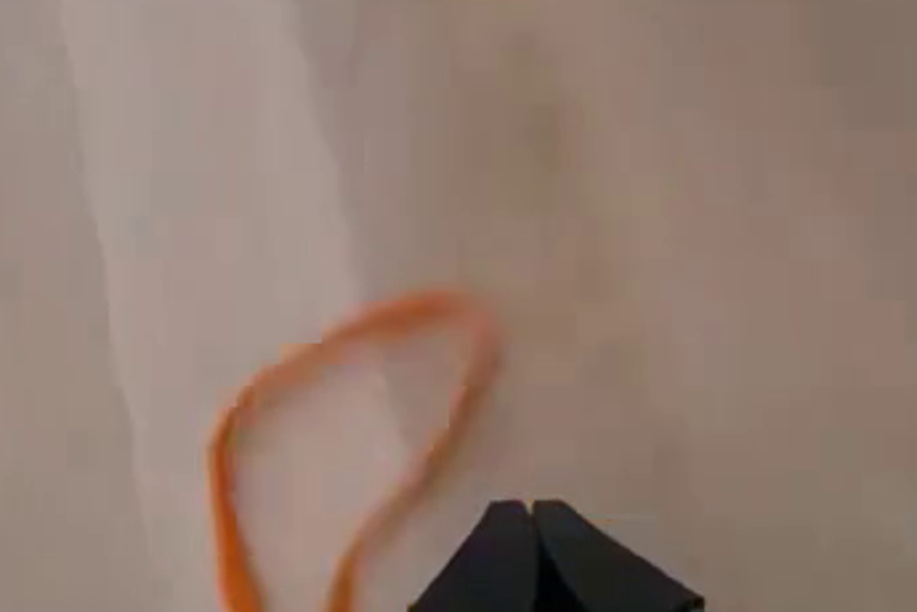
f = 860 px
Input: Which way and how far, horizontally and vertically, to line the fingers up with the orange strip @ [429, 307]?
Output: 1.5 cm to the left; 1.9 cm up
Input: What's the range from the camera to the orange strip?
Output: 15.5 cm
